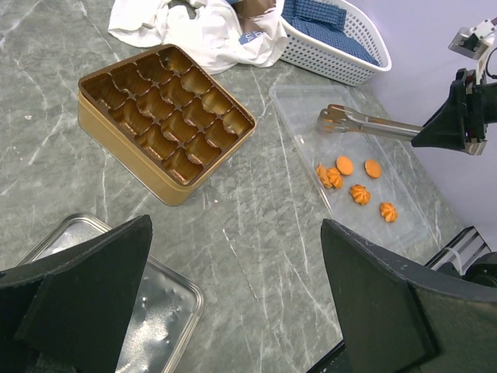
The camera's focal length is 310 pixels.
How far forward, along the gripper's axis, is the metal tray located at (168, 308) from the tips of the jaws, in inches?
1.2 in

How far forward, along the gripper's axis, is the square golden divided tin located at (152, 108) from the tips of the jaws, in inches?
10.5 in

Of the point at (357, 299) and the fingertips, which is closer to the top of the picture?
the fingertips

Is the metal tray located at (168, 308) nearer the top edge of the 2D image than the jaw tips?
no

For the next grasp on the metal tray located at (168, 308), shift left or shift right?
left

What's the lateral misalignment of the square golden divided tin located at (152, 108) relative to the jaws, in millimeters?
left: 128 mm

